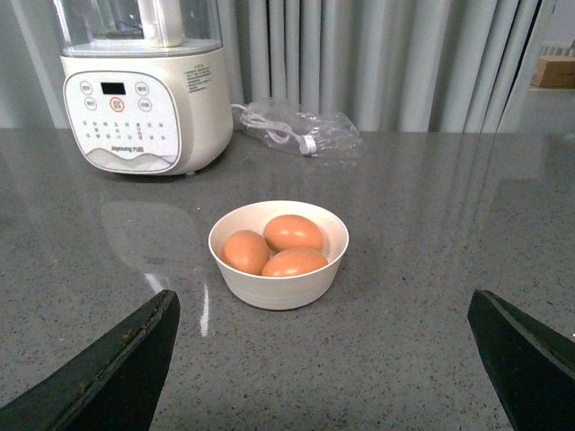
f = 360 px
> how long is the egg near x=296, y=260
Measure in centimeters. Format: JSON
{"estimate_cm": 4.8}
